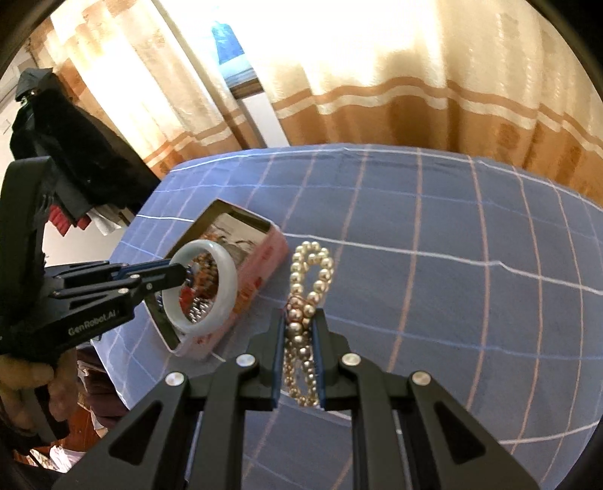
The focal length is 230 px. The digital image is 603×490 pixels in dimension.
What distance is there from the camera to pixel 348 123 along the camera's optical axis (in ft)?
2.011

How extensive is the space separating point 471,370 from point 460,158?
0.301m

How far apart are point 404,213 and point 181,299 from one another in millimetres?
307

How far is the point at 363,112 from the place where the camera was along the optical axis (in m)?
0.559

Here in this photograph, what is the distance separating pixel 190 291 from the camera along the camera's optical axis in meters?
0.284

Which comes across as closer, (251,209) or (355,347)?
(355,347)

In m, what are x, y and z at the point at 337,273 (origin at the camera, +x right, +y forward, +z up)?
(0.048, 0.257, -0.019)

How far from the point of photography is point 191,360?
10.17 inches

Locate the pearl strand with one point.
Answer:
[313,271]

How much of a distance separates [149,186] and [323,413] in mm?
1278

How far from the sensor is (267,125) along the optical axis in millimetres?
843

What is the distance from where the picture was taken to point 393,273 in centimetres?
23.2

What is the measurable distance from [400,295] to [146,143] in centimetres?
126.3

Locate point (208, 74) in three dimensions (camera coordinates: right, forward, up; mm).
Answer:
(-308, 591, 656)

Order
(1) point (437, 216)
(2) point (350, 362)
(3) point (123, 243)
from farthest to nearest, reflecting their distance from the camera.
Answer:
(3) point (123, 243), (1) point (437, 216), (2) point (350, 362)

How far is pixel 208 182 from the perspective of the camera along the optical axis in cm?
47.1

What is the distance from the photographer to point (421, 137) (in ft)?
1.920

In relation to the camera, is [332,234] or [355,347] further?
[332,234]
